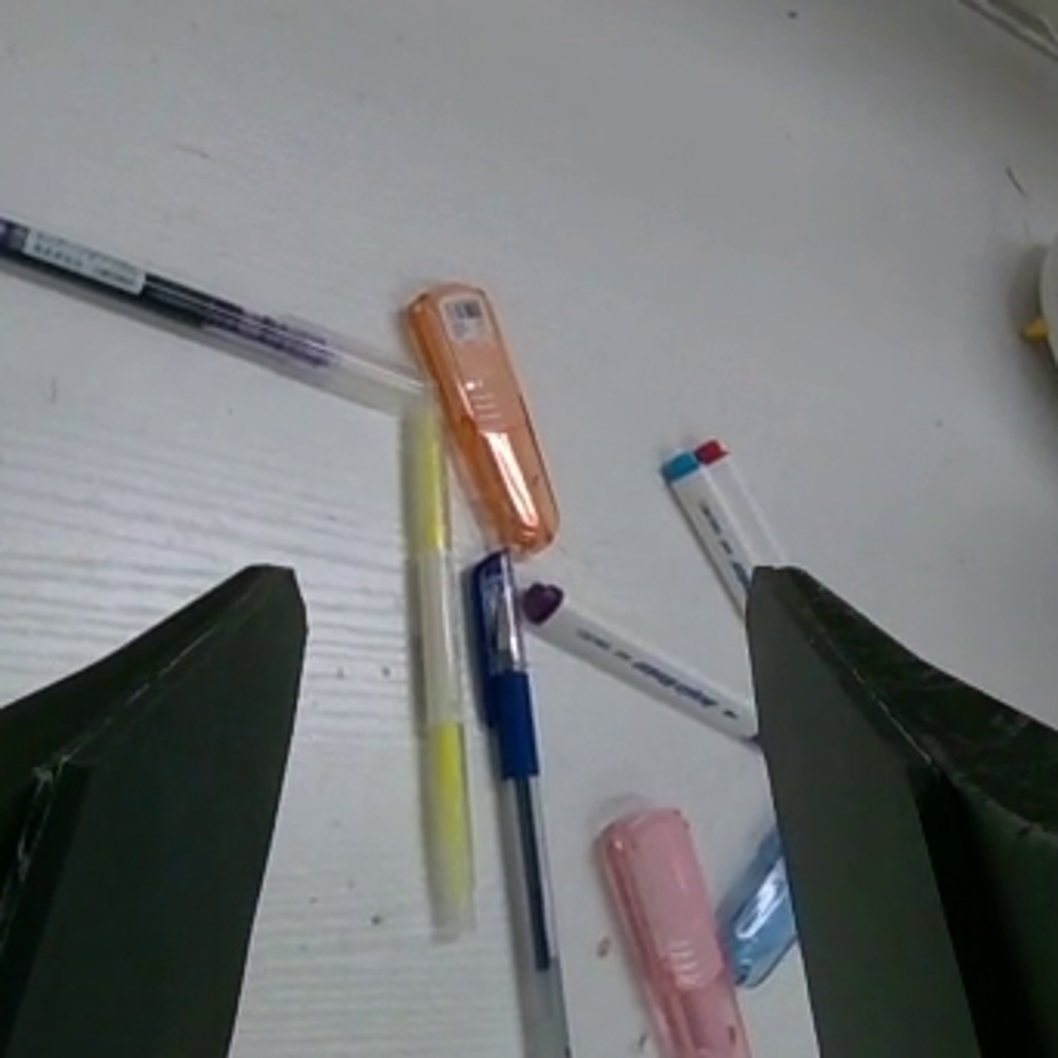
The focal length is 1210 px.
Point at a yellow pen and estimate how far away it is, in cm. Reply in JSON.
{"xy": [425, 477], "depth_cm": 35.0}
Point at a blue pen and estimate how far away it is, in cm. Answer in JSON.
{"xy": [493, 595], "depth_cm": 34.5}
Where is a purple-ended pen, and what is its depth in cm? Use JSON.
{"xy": [289, 344], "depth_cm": 33.6}
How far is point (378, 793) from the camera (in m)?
0.311
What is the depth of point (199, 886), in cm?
10.8
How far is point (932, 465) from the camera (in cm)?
50.7
